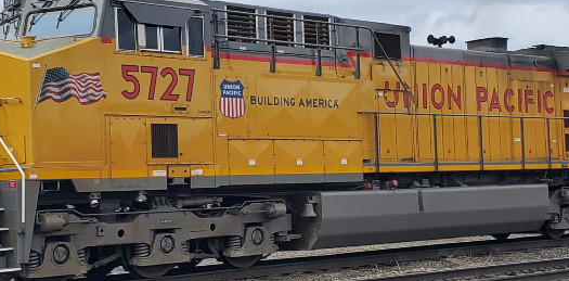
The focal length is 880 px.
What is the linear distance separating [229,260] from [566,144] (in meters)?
7.42

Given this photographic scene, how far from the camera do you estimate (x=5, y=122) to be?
33.6ft

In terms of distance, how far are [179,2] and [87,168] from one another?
94.0 inches

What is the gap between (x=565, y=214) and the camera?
51.5 feet

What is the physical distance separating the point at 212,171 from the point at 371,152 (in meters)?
2.92

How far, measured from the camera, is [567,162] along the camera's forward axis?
15.6 metres

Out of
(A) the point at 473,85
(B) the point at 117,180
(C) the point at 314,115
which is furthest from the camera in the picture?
(A) the point at 473,85

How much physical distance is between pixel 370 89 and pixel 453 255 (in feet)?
10.2

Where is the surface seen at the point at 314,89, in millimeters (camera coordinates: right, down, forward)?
(434, -722, 12502)

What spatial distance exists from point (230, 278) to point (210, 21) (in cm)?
331

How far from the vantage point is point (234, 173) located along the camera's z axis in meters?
11.5

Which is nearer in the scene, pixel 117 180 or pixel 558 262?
pixel 117 180

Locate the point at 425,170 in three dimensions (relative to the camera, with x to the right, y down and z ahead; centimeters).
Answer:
(222, 48, 1377)

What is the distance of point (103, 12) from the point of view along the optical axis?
10425 mm

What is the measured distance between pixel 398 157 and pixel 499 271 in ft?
8.14

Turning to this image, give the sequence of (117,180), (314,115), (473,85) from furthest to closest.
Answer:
(473,85) → (314,115) → (117,180)

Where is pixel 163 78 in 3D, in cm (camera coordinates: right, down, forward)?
(-148, -75, 1091)

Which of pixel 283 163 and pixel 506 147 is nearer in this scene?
pixel 283 163

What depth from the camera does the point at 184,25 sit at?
11.1m

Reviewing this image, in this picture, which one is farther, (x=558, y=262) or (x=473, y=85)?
(x=473, y=85)

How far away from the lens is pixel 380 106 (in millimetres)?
13481

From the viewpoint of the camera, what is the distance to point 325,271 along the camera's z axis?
40.8 feet

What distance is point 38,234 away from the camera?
9.89 meters
